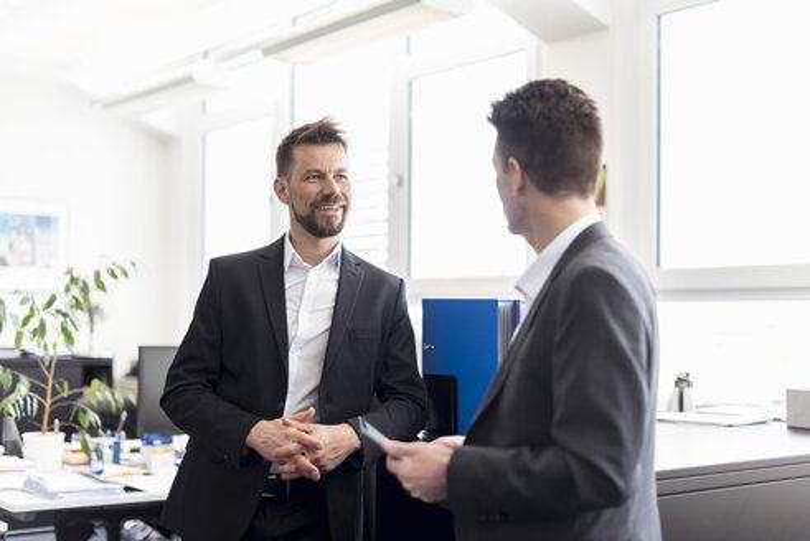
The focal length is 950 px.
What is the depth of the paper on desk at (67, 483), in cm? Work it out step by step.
Endpoints: (22, 488), (122, 487)
Physical size ≈ 31.6 cm
Size in the image = sqrt((122 - 22)^2 + (488 - 487)^2) = 100 px
Depth = focal length * physical size / size in the image = 950 * 31.6 / 100 = 300.2 cm
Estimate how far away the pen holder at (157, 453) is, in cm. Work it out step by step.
Endpoints: (156, 434), (156, 473)
Physical size ≈ 14.0 cm
Size in the image = 473 - 434 = 39 px
Depth = focal length * physical size / size in the image = 950 * 14.0 / 39 = 341.0 cm
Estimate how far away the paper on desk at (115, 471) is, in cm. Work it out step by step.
Endpoints: (80, 470), (150, 474)
Physical size ≈ 24.9 cm
Size in the image = sqrt((150 - 80)^2 + (474 - 470)^2) = 70 px
Depth = focal length * physical size / size in the image = 950 * 24.9 / 70 = 337.9 cm
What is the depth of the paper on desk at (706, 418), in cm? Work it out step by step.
Endpoints: (657, 415), (766, 423)
Physical size ≈ 32.4 cm
Size in the image = sqrt((766 - 657)^2 + (423 - 415)^2) = 109 px
Depth = focal length * physical size / size in the image = 950 * 32.4 / 109 = 282.4 cm
